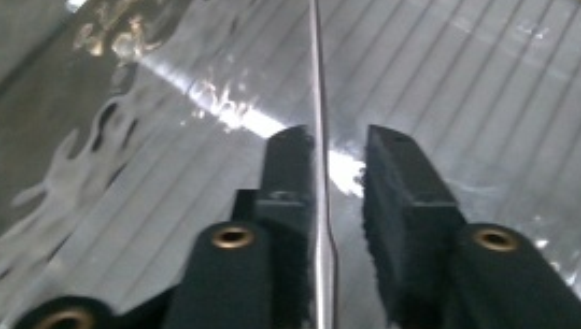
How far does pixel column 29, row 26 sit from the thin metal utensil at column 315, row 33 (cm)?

10.2 centimetres.

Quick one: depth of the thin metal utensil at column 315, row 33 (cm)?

18.4 centimetres.

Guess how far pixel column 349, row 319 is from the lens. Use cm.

15.5 centimetres.

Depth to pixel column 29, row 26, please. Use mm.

126 millimetres.

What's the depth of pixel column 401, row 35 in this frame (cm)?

18.3 centimetres.

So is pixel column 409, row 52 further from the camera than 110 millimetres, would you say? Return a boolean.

True

